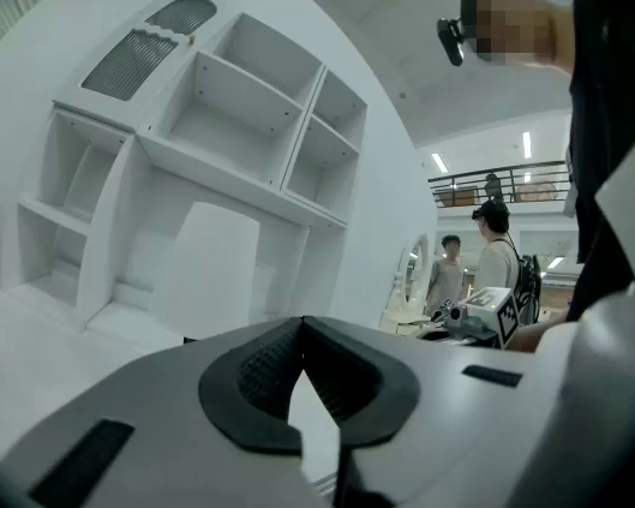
1. The shade at 204,268: less than 40 cm from camera?
yes
2. Guess how far the spot at 395,245 is from the lens. Round it.
133 cm
3. Work out which of the spot at 196,359 and the spot at 169,278 is closer to the camera.
the spot at 196,359
4. Give me the depth of the spot at 327,93. Round it.
67 cm
5. Which one is less deep in the scene, the spot at 168,220 or the spot at 300,247?
the spot at 168,220
6. Now find how far the spot at 327,93 is from the shade at 204,268. Round it.
93 cm
